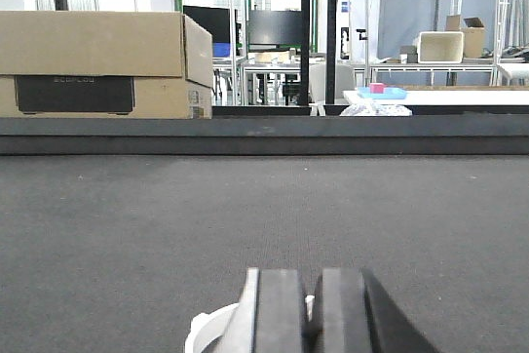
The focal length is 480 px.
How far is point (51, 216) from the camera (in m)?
0.674
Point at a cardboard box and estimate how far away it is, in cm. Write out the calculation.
Pixel: (88, 64)
Opposite edges: (104, 116), (106, 11)
Apparent span = √((106 − 104)² + (116 − 11)²) = 105 px
Physical span ≈ 21.1 cm
Depth = focal length × physical span ÷ apparent span = 480 × 21.1 ÷ 105 = 96.5 cm
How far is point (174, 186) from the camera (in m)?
0.808
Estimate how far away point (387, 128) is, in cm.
100.7
